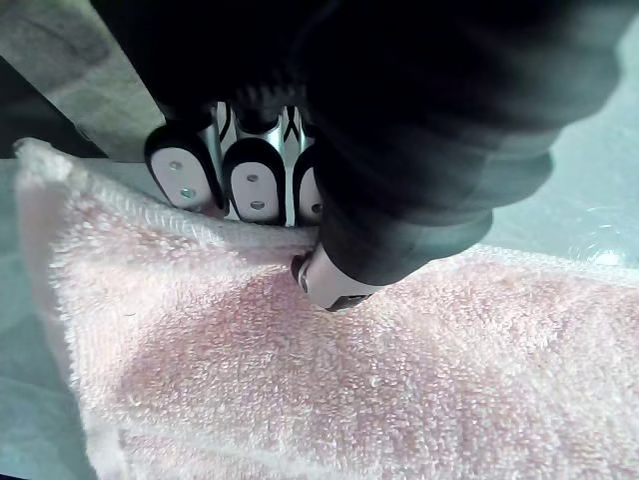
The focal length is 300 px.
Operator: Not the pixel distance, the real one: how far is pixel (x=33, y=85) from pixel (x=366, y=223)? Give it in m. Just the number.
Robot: 0.208
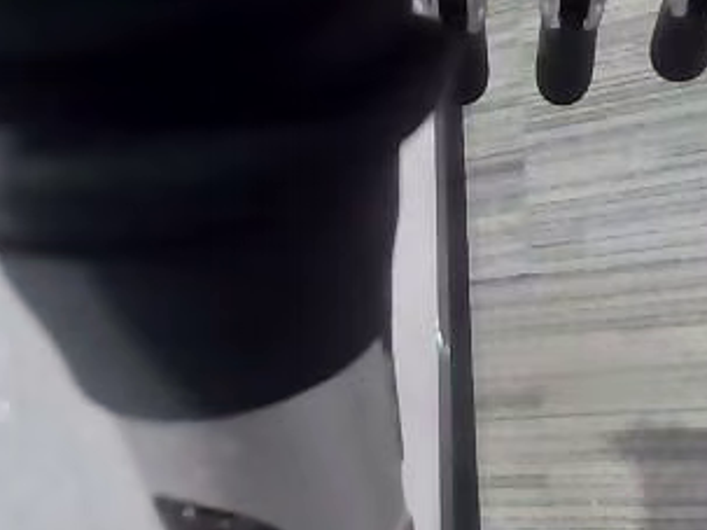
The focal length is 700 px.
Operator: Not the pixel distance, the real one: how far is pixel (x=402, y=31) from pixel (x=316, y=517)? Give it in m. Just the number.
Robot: 0.052
